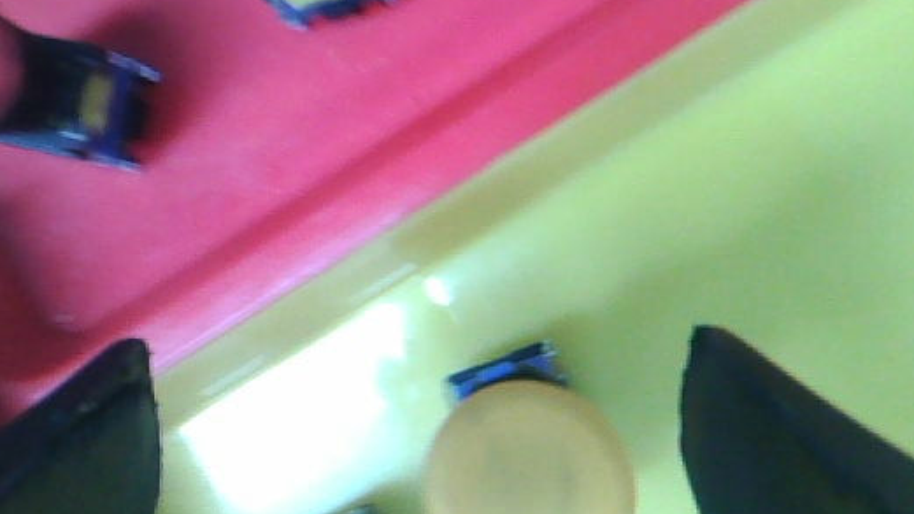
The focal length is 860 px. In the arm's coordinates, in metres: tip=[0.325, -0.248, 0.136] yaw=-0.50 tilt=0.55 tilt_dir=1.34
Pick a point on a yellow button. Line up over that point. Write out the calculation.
Yellow button: pixel (528, 472)
Where the gripper would land: (476, 374)
Gap right in the picture ≈ 0.009 m
Gap up in the picture ≈ -0.017 m
Picture right, in the arm's axes = (cos(yaw), sin(yaw)) = (cos(-0.50), sin(-0.50)) = (0.878, -0.479)
Picture up, in the arm's axes = (-sin(yaw), cos(yaw)) = (0.479, 0.878)
Move = gap right * picture right + gap up * picture up = 0.009 * (0.878, -0.479) + (-0.017) * (0.479, 0.878) = (0.000, -0.019) m
New position = tip + move = (0.325, -0.248) + (0.000, -0.019) = (0.325, -0.267) m
Length of the move = sqrt(0.000^2 + (-0.019)^2) = 0.019 m
Already lined up (within 0.02 m)? 0.019 < 0.02, so yes
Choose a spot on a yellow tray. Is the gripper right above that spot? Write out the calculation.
Yellow tray: pixel (778, 188)
Where the gripper would land: (476, 374)
Gap right in the picture ≈ 0.071 m
Gap up in the picture ≈ 0.042 m
Picture right, in the arm's axes = (cos(yaw), sin(yaw)) = (cos(-0.50), sin(-0.50)) = (0.878, -0.479)
Picture up, in the arm's axes = (-sin(yaw), cos(yaw)) = (0.479, 0.878)
Move = gap right * picture right + gap up * picture up = 0.071 * (0.878, -0.479) + 0.042 * (0.479, 0.878) = (0.082, 0.003) m
New position = tip + move = (0.325, -0.248) + (0.082, 0.003) = (0.407, -0.245) m
Length of the move = sqrt(0.082^2 + 0.003^2) = 0.082 m
Lined up (within 0.02 m)? 0.082 >= 0.02, so no
